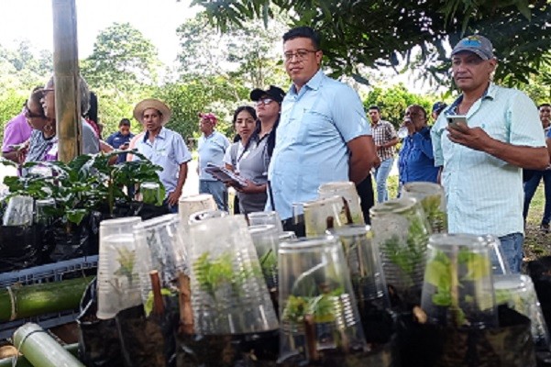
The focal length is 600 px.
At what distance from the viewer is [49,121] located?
382 cm

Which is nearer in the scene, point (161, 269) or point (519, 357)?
point (519, 357)

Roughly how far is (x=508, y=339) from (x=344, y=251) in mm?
301

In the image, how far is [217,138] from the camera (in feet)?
27.3

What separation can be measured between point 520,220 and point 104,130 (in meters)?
28.5

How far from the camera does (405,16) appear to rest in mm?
3768

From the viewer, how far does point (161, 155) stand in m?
5.36

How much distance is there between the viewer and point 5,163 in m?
2.71

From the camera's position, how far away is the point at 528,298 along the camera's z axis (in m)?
1.03

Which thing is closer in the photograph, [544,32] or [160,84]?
[544,32]

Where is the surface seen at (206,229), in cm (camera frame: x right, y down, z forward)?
(-11, 8, 98)

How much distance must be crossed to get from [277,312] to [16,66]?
79736 mm

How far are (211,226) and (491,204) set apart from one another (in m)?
1.82

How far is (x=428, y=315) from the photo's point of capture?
95 cm

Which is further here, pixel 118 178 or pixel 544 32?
pixel 544 32

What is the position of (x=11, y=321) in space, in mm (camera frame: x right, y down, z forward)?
(-822, 430, 1871)

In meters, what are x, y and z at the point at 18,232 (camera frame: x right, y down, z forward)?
(-0.91, 0.17, 2.12)

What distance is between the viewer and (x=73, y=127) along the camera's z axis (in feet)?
9.79

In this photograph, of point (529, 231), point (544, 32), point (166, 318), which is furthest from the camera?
point (529, 231)

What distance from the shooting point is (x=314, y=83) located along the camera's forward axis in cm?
298

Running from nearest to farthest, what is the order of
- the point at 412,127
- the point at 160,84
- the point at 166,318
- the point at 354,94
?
1. the point at 166,318
2. the point at 354,94
3. the point at 412,127
4. the point at 160,84

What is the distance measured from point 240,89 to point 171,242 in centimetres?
2740

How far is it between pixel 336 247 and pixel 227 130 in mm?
26191
